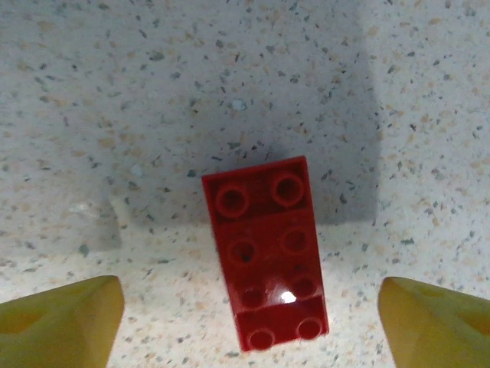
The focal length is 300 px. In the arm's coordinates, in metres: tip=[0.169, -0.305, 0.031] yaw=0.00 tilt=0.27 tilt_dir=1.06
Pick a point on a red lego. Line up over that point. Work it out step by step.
Red lego: at (268, 261)
Going straight down, the gripper lands at: (248, 292)
Error right in the picture ~ 0.007 m
Error up in the picture ~ 0.010 m
Picture right, in the arm's axes = (cos(yaw), sin(yaw)) = (cos(0.00), sin(0.00)) = (1.000, 0.000)
Picture up, in the arm's axes = (-sin(yaw), cos(yaw)) = (0.000, 1.000)
Move = error right * picture right + error up * picture up = 0.007 * (1.000, 0.000) + 0.010 * (0.000, 1.000) = (0.007, 0.010) m
Goal = tip + move = (0.169, -0.305) + (0.007, 0.010) = (0.176, -0.295) m
Length of the move = sqrt(0.007**2 + 0.010**2) = 0.012 m
Lined up to begin with (within 0.02 m)? 0.012 < 0.02, so yes
